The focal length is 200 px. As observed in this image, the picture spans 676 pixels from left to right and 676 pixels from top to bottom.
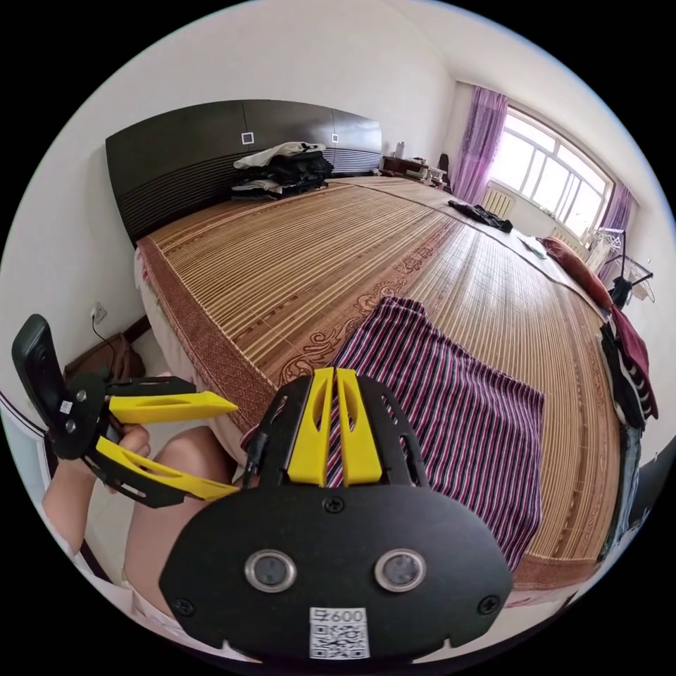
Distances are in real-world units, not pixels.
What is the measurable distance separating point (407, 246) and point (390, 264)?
19.3 centimetres

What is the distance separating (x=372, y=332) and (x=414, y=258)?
43.5 centimetres

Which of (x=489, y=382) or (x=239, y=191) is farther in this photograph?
(x=239, y=191)

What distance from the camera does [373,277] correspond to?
0.568 metres

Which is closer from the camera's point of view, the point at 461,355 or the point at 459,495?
the point at 459,495

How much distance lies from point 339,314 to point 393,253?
0.382m

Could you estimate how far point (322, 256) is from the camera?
61.6 centimetres

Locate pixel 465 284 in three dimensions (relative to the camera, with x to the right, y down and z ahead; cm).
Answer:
(44.9, -21.3, 60.2)

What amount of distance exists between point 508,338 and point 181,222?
67.08 inches

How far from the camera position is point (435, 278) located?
60.0 cm

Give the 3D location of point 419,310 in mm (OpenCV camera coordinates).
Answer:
(198, -86, 461)

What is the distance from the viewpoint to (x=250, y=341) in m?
0.407

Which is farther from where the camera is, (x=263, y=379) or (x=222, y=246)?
(x=222, y=246)

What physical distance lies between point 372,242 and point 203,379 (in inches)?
27.96

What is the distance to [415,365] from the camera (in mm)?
379

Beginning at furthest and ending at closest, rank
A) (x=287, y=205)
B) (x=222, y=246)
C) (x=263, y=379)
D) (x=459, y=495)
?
(x=287, y=205)
(x=222, y=246)
(x=263, y=379)
(x=459, y=495)

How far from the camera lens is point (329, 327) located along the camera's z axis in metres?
0.442

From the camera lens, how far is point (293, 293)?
50.2cm

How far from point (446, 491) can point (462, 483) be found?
3.5 cm

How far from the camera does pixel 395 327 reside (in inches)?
16.83

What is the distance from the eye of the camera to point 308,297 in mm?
497

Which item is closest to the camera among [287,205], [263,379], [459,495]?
[459,495]

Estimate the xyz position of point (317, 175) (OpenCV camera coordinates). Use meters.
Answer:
(-0.142, -1.149, 1.063)
